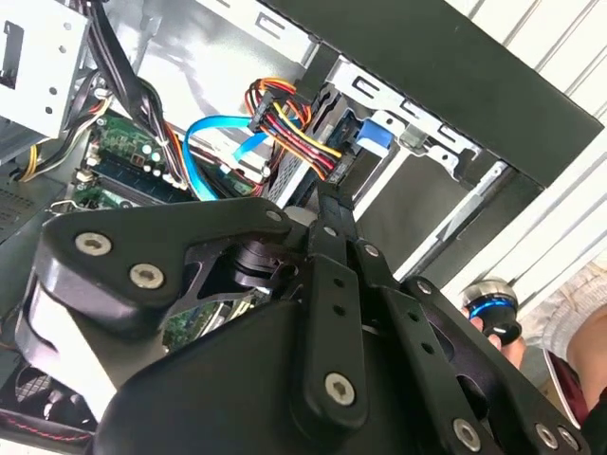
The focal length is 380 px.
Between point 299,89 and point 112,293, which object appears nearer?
point 112,293

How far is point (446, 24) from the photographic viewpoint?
5.75 inches

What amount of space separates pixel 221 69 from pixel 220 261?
0.258m

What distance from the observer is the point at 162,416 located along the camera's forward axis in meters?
0.053

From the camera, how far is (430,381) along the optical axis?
7.4cm

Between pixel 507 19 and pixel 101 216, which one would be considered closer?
pixel 101 216

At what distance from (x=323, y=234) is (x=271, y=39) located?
8.8 centimetres

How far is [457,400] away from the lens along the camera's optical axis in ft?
0.237

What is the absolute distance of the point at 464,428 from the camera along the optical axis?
66 mm

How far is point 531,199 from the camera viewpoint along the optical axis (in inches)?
7.40

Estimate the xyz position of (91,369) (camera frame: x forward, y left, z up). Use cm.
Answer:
(6.3, 3.5, -2.4)

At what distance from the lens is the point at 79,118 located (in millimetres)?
316

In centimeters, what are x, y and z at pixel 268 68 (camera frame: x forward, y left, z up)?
(31.7, 2.8, 13.3)

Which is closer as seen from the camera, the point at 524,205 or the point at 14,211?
the point at 524,205

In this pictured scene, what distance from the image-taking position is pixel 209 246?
0.091 meters

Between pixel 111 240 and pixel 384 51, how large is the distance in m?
0.128

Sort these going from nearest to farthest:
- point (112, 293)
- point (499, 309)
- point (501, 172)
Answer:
point (112, 293), point (501, 172), point (499, 309)

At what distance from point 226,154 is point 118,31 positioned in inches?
4.21

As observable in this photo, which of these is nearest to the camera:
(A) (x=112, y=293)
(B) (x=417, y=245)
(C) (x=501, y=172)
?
(A) (x=112, y=293)

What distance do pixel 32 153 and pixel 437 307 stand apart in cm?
34.3

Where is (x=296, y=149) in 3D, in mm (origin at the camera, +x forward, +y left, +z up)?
(192, 3, 39)

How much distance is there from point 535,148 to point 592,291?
632 mm

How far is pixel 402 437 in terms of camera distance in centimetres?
6.8
